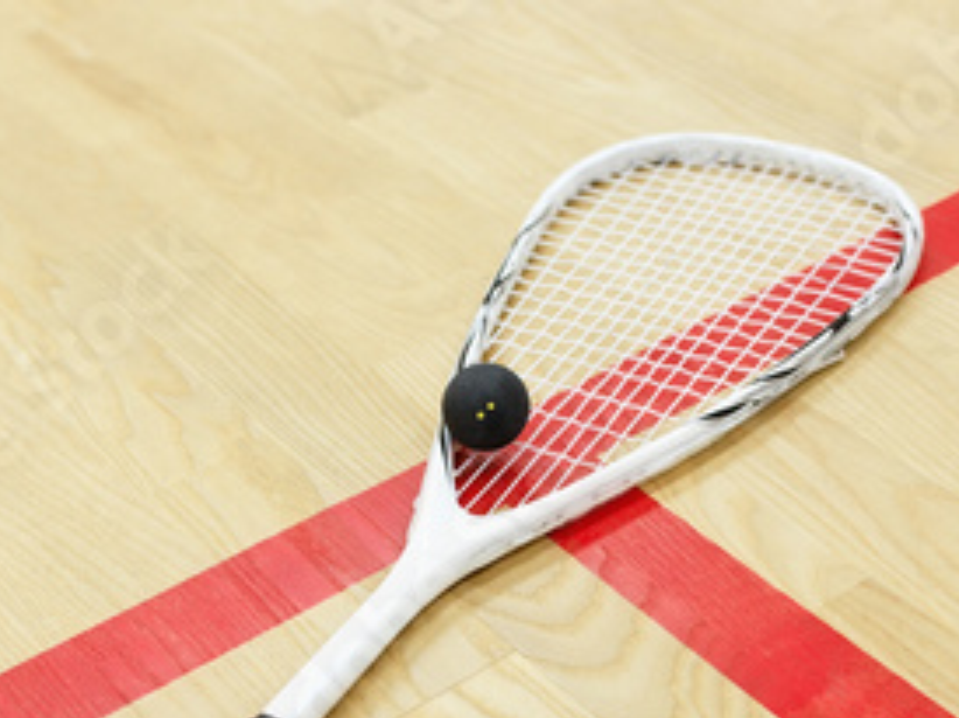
i need the depth for the racket throat
[cm] A rough figure will do. Digits only.
Answer: 104
The white racket frame @ <512, 527> — depth? [cm] A rough figure will do. Digits only.
Answer: 108
